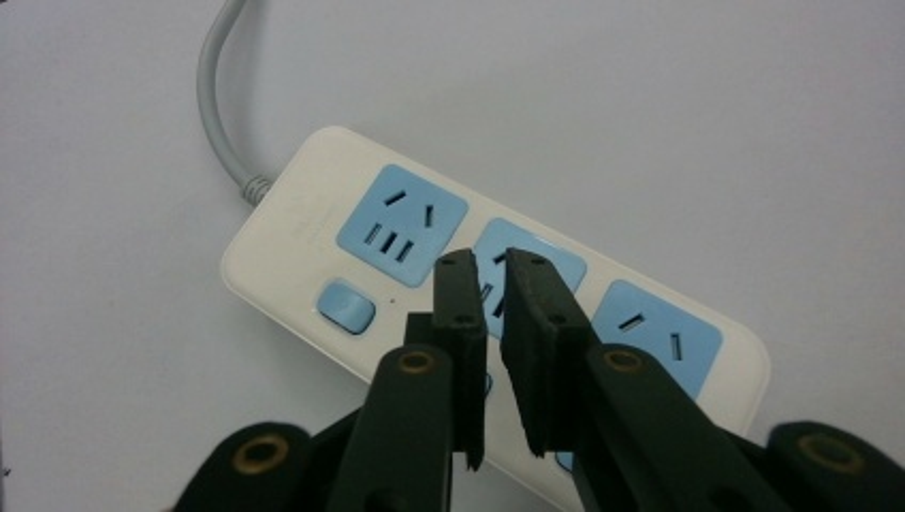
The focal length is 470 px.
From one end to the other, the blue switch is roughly two centimetres.
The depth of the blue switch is fifteen centimetres.
